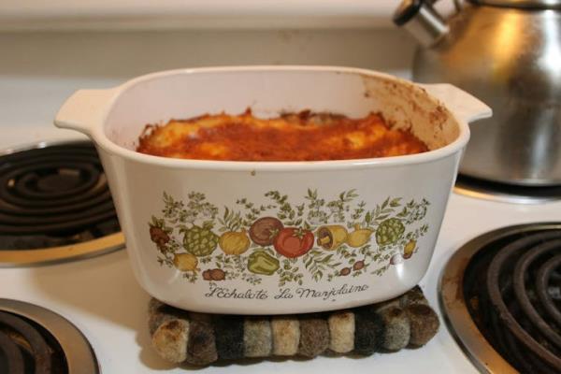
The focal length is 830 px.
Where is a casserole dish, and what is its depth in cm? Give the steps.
Position in the image: (276, 201)
Edge pixels: (111, 186), (448, 194)
Apparent size = sqrt((448 - 111)^2 + (194 - 186)^2) = 337 px
True size ≈ 20.5 cm
Depth = focal length * true size / apparent size = 830 * 20.5 / 337 = 50.5 cm
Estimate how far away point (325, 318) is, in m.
0.54
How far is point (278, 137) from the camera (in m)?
0.67
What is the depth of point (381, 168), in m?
0.48
